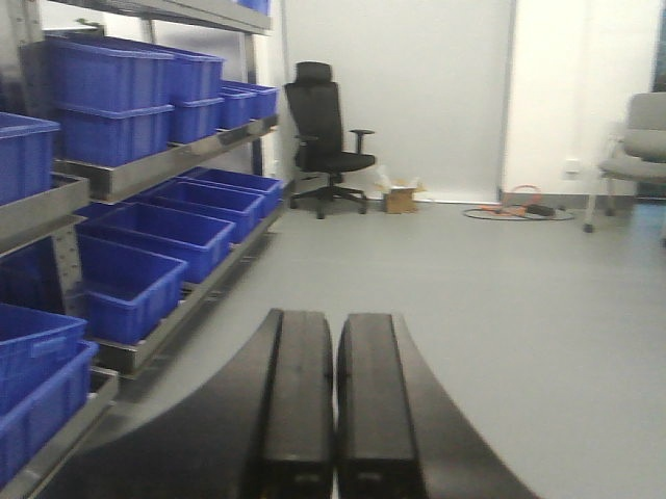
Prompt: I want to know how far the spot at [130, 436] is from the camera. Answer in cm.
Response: The estimated depth of the spot at [130, 436] from the camera is 8.4 cm.

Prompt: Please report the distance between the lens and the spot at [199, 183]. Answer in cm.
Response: The depth of the spot at [199, 183] is 286.1 cm.

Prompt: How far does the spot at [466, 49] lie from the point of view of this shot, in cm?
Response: The depth of the spot at [466, 49] is 382.8 cm.

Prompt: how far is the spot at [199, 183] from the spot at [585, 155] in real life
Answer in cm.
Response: Going straight from the spot at [585, 155] to the spot at [199, 183] covers 277.1 cm.

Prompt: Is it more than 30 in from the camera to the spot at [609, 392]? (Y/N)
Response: Y.

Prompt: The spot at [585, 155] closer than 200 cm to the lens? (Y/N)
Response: N.

